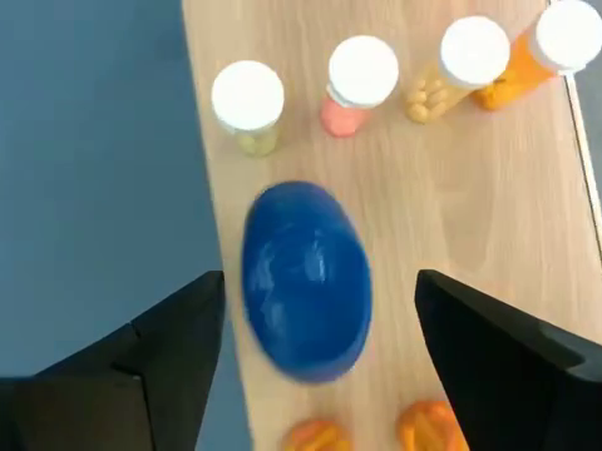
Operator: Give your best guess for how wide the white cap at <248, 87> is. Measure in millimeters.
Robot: 27 mm.
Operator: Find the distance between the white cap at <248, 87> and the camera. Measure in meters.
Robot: 0.151 m.
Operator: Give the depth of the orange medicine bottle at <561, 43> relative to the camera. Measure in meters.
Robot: 0.154 m.
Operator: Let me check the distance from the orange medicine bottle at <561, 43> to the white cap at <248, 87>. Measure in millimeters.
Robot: 120 mm.
